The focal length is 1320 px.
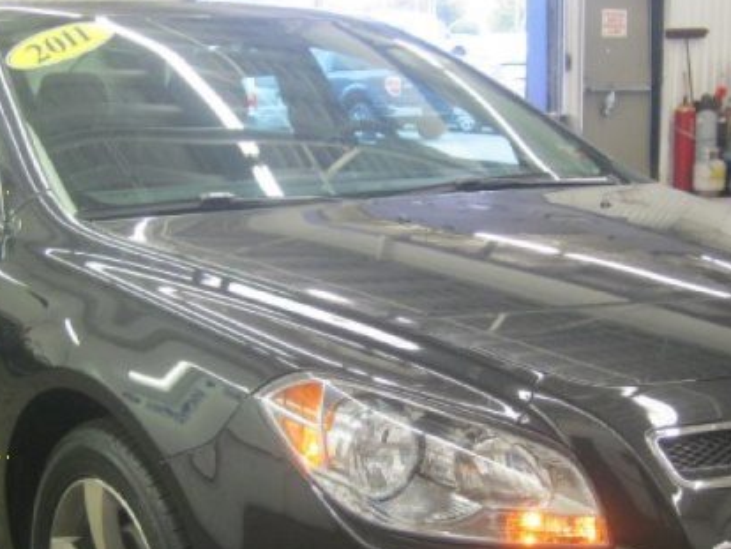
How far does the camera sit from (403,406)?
6.00ft

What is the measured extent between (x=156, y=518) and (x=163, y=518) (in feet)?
0.04

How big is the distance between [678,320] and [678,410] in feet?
0.93

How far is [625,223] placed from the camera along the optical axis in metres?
2.67

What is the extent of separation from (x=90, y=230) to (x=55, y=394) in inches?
12.4

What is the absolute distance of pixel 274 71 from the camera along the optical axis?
3.03m

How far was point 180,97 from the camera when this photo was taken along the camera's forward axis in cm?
283

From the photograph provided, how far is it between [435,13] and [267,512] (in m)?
11.5

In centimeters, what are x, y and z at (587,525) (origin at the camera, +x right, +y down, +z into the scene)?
(30, 33, 175)

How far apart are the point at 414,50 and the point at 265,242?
1286 millimetres

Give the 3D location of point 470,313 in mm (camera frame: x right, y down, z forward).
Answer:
(162, 60, 2045)

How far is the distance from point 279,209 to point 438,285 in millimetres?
545

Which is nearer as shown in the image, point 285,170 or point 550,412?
point 550,412

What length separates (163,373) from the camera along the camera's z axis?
6.68 ft

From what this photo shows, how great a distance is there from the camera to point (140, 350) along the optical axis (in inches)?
82.4

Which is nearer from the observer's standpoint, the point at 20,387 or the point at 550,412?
the point at 550,412

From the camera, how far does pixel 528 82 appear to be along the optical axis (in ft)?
42.5

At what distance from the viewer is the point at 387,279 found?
2.18 metres

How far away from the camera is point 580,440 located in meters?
1.78

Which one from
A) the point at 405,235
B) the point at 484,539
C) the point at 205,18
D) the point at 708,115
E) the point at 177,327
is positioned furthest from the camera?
the point at 708,115

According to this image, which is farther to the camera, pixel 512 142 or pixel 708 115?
pixel 708 115

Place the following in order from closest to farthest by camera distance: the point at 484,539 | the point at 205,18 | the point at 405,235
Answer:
the point at 484,539, the point at 405,235, the point at 205,18

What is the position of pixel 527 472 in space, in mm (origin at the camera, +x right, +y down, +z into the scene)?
(218, 267, 1776)
